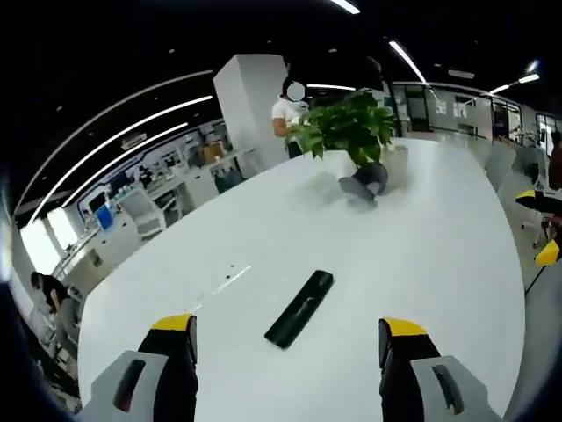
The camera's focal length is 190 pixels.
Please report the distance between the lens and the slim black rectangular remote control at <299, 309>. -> Looks like 0.267 m.
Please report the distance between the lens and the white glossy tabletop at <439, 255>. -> Looks like 0.270 m.
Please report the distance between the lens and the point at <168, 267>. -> Looks like 0.472 m.
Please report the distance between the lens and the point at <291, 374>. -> Looks like 0.188 m.
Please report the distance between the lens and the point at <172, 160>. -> Looks like 4.113 m.
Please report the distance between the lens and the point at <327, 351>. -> Looks like 0.207 m.
